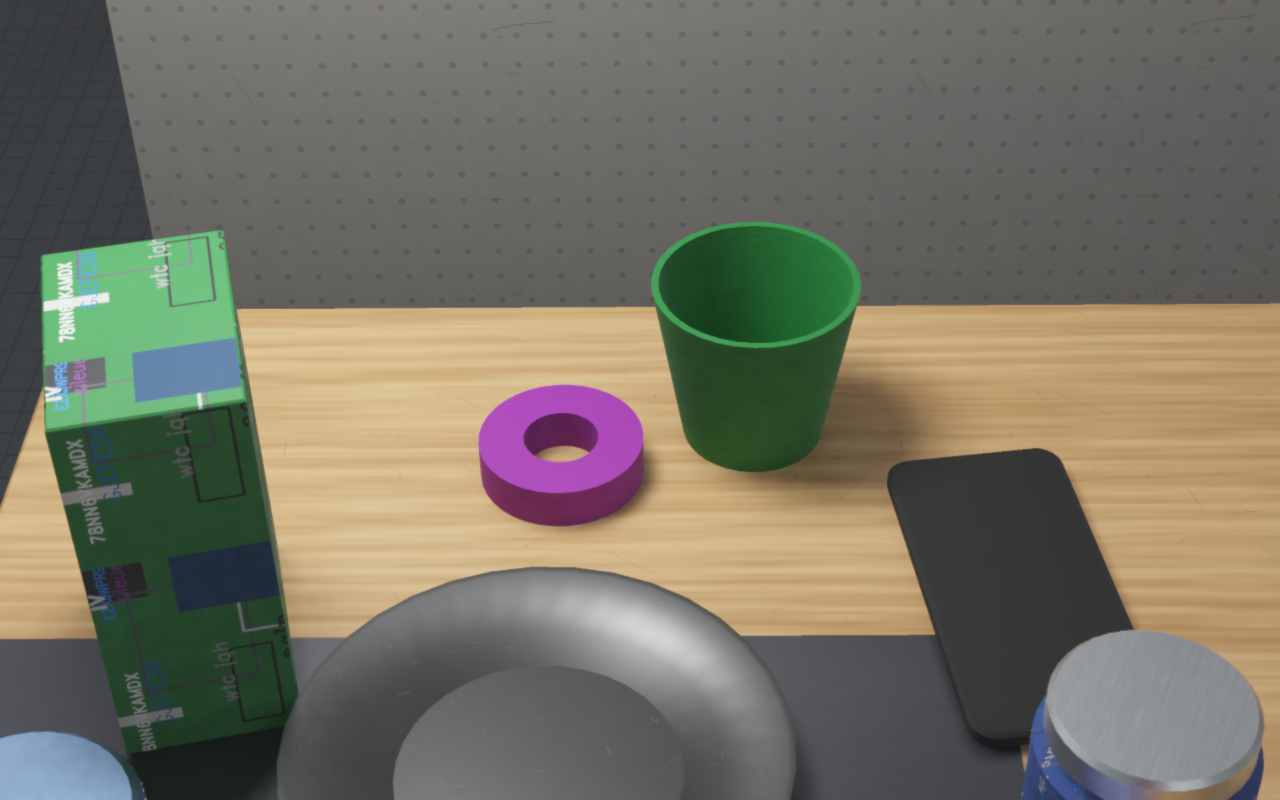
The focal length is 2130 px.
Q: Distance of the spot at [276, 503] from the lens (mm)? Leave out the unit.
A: 906
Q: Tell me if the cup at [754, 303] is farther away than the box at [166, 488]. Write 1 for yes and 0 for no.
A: 1
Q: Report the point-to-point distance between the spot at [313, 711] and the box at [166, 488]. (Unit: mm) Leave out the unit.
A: 118
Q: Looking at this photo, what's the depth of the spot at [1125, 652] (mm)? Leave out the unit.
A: 695
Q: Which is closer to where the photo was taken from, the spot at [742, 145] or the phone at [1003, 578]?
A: phone at [1003, 578]
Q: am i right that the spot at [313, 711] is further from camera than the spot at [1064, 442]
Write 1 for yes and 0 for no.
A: 0
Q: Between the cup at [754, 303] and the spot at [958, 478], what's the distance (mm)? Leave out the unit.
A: 120
